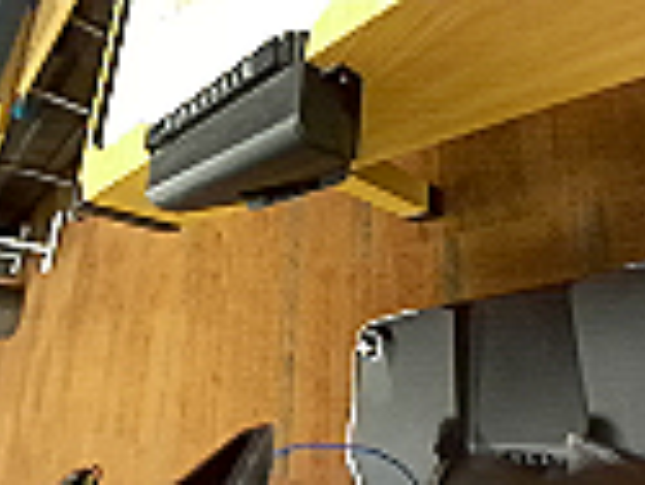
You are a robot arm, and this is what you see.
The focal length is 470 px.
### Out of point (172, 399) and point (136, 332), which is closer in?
Point (172, 399)

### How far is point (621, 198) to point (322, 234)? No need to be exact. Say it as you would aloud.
Three feet

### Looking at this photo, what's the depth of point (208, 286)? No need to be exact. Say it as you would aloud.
Seven feet

